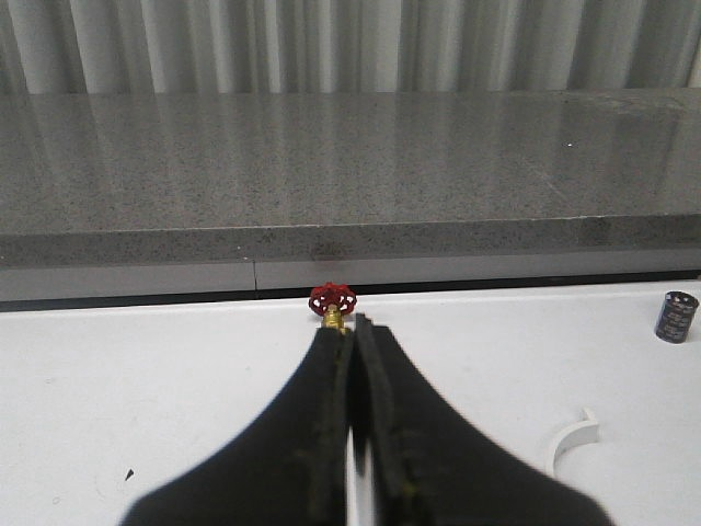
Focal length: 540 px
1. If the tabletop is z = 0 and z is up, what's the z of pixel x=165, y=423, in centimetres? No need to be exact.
0 centimeters
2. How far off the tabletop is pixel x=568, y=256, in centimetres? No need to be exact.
4 centimeters
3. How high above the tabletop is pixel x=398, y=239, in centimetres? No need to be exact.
7 centimeters
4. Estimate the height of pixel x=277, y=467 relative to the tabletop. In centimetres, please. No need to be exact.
30 centimeters
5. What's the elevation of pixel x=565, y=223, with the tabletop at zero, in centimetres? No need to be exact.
9 centimeters
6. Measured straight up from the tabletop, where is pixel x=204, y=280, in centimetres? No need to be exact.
3 centimeters
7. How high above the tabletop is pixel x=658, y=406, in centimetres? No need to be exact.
0 centimeters
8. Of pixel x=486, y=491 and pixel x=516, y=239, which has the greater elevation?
Pixel x=486, y=491
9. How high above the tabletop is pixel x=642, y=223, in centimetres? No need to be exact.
9 centimeters
